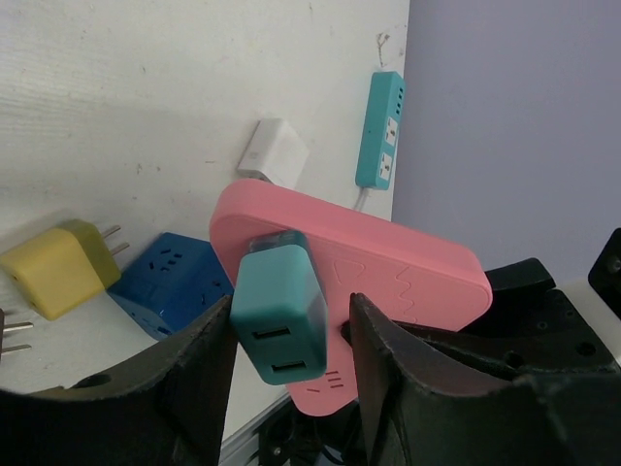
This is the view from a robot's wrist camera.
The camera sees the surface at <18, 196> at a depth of 20 centimetres.
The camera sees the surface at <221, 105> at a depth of 31 centimetres.
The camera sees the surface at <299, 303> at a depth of 12 centimetres.
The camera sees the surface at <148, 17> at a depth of 25 centimetres.
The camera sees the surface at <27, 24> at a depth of 20 centimetres.
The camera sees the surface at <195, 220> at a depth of 30 centimetres.
